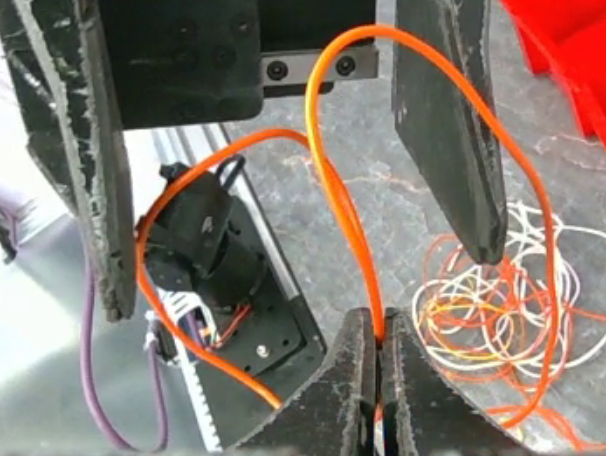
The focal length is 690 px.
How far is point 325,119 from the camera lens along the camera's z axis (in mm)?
711

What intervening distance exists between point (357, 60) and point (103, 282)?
0.341 feet

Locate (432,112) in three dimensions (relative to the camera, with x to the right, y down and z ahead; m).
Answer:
(0.030, -0.026, 0.154)

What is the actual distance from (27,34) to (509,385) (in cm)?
42.4

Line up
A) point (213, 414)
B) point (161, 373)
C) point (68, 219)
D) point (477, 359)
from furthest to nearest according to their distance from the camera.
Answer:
point (68, 219) > point (161, 373) > point (213, 414) > point (477, 359)

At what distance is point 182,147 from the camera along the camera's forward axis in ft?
2.543

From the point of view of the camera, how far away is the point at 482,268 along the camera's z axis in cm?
53.0

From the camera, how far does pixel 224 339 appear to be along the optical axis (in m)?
0.617

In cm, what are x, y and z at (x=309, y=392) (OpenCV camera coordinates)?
(0.1, 2.4, 9.9)

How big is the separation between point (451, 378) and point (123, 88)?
12.0 cm

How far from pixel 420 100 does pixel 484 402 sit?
0.089 meters

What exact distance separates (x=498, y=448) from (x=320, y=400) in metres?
0.027

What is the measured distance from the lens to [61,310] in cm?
76.2

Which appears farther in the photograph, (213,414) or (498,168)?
(213,414)

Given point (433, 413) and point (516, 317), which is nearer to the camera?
point (433, 413)

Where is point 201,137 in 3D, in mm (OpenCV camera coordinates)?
(-112, -102, 789)

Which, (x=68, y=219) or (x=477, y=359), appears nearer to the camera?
(x=477, y=359)

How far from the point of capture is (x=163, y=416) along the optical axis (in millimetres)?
611

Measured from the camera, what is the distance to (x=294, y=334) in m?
0.585

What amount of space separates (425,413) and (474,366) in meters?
0.430

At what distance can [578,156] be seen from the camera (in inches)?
21.30

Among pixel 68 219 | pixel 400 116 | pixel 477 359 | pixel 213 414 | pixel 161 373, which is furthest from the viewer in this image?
pixel 68 219

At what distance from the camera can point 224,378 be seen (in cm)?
60.5
